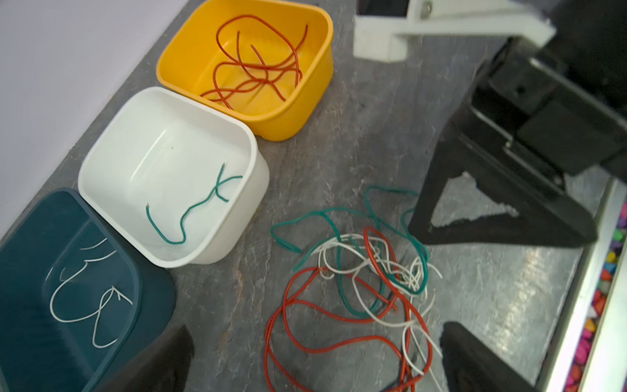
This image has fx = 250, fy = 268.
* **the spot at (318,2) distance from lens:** 41.6 centimetres.
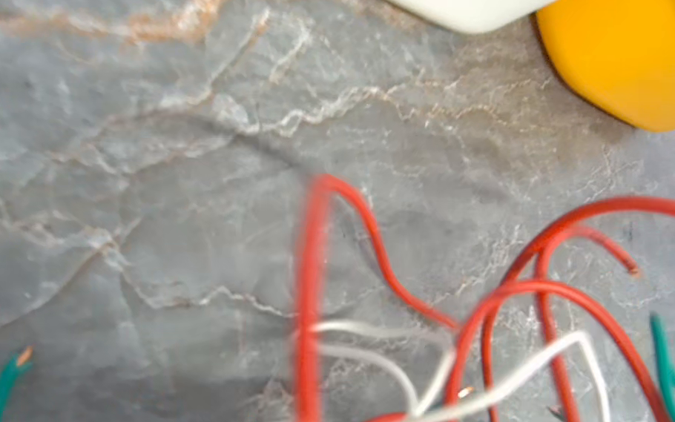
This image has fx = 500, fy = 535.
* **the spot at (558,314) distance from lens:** 22.3 centimetres.
